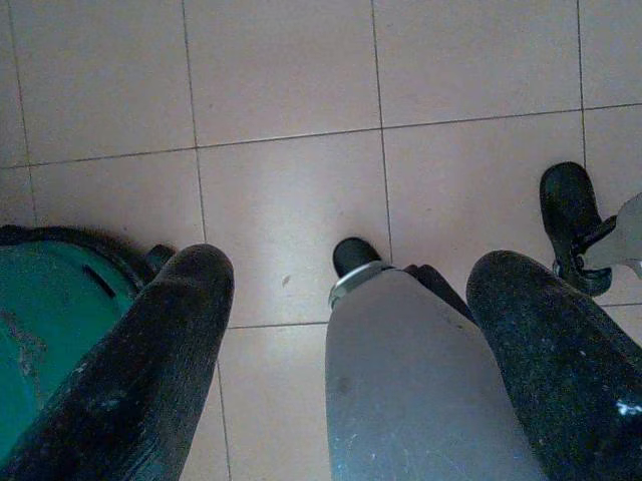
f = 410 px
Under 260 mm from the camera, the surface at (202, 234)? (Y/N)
N.
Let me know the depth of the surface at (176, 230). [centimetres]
Around 63.4 cm.
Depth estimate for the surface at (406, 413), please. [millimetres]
Roughly 115 mm.
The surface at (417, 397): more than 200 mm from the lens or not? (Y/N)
N.
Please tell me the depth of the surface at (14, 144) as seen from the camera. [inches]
About 25.6 in from the camera.
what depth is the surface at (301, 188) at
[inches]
The surface at (301, 188) sits about 24.1 in away.
